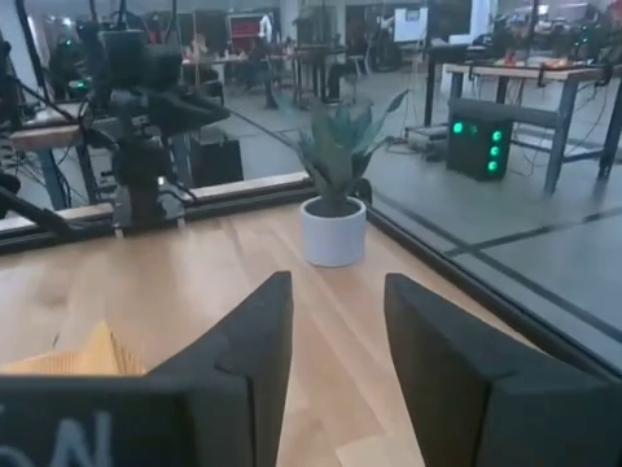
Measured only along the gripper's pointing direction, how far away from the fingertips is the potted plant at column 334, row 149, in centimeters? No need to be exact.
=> Still 41 centimeters.
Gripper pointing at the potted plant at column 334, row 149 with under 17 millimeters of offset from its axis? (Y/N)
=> N
